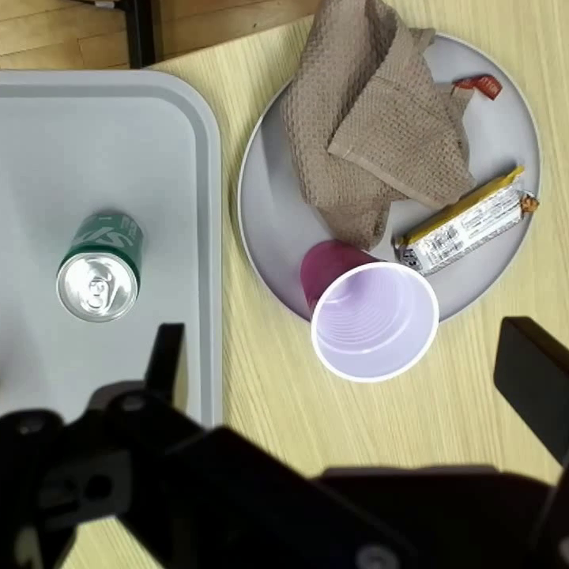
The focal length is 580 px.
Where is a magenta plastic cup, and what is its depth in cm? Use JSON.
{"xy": [374, 309], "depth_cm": 48.2}
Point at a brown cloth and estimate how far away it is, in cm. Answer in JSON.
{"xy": [374, 127], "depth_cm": 41.4}
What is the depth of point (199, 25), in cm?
112.3
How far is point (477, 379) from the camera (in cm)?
57.8
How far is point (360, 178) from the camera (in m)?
0.435
